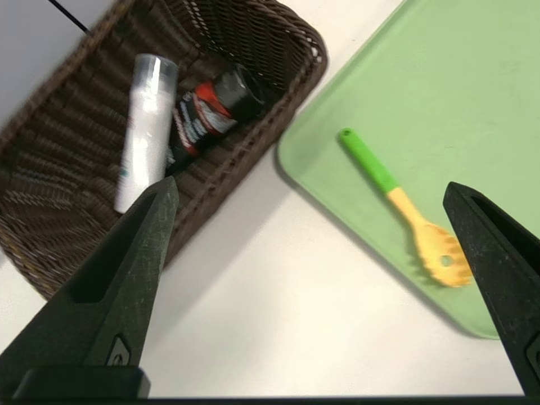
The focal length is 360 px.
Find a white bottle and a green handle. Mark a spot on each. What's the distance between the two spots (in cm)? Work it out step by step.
White bottle: pixel (156, 71), depth ≈ 33.7 cm
Green handle: pixel (378, 173), depth ≈ 32.9 cm
Offset in the image plane ≈ 22.7 cm
Depth offset = 33.7 - 32.9 = 0.8 cm
Total distance = √(offset in the image plane² + depth offset²) = √(22.7² + 0.8²) = 22.7 cm
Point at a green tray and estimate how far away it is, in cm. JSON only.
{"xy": [486, 93], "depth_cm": 33.8}
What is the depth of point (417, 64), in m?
0.358
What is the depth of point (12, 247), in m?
0.287
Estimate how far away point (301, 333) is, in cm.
32.9
